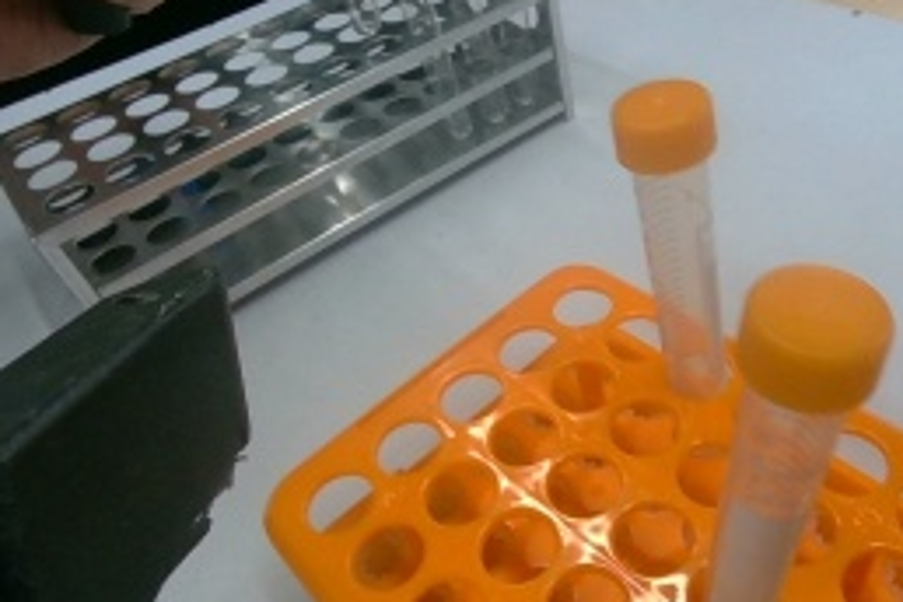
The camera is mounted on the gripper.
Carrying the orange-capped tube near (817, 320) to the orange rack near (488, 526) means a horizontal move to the left in the frame.
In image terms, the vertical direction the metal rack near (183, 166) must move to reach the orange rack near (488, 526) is down.
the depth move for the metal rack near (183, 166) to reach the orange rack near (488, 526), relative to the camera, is closer
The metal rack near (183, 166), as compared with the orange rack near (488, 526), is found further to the left in the image.
